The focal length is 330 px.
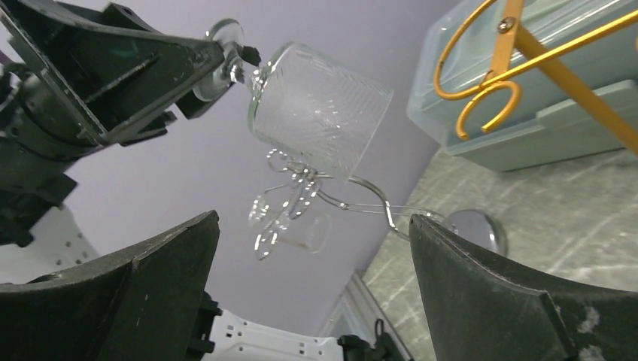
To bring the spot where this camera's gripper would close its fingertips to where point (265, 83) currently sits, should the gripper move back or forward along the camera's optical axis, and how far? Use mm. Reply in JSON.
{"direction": "forward", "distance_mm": 37}

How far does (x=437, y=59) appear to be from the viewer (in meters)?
0.478

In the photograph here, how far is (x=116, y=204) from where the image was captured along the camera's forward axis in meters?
0.635

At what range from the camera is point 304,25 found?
0.636 m

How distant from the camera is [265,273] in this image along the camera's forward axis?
0.753 m

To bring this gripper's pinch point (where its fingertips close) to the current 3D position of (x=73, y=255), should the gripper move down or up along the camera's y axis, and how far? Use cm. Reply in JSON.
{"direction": "down", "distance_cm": 5.5}

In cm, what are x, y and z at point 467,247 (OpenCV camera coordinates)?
(4.4, 2.1, 9.9)

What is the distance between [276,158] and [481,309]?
0.632 m

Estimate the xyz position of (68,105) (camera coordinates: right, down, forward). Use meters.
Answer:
(-0.143, -0.041, 0.180)

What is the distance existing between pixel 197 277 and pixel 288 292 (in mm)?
700

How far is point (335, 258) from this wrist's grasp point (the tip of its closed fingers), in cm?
66.5

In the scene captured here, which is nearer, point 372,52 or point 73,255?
point 73,255

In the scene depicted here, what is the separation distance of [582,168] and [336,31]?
1.580 ft

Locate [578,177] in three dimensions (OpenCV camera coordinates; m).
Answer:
(0.347, -0.003, 0.441)

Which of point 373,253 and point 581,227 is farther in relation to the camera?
point 373,253

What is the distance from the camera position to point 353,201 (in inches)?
29.93

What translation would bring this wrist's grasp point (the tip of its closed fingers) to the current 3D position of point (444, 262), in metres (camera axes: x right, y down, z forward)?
(0.044, 0.008, -0.045)

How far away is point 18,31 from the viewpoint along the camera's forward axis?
0.171 meters

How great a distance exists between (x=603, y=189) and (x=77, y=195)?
84.8 centimetres

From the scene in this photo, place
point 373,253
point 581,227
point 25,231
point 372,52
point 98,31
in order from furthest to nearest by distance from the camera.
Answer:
1. point 373,253
2. point 372,52
3. point 581,227
4. point 25,231
5. point 98,31

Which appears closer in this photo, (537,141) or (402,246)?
(537,141)

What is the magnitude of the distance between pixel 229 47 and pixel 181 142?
0.479 m

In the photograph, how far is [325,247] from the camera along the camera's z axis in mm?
775

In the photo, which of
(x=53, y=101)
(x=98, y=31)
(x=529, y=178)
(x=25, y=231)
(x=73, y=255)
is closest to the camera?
(x=98, y=31)

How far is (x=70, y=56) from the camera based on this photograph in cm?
18.3

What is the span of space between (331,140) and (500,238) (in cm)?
41.8

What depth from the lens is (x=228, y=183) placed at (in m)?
0.680
